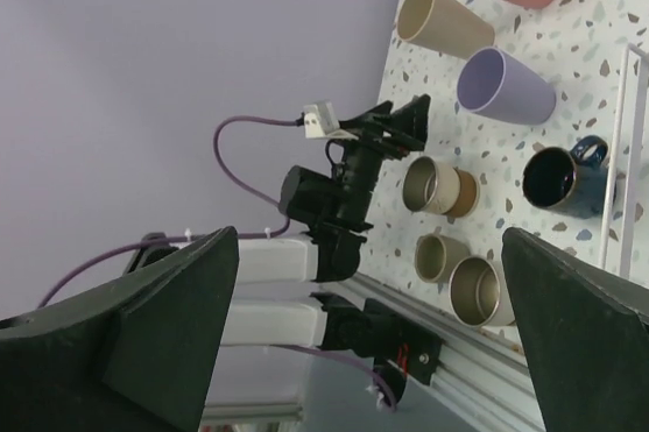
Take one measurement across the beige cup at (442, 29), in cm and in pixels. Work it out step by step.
Physical size ≈ 7.1 cm
Opposite edges: (430, 48), (460, 4)
Apparent size = √((460 - 430)² + (48 - 4)²) = 53 px
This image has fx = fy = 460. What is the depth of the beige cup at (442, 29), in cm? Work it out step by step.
Depth = focal length · physical size / apparent size = 460 · 7.1 / 53 = 61.6 cm
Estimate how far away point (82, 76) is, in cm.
72.3
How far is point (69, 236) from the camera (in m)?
0.724
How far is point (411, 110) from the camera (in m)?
0.640
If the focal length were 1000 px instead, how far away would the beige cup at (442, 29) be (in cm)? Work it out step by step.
Depth = focal length · physical size / apparent size = 1000 · 7.1 / 53 = 134.0 cm
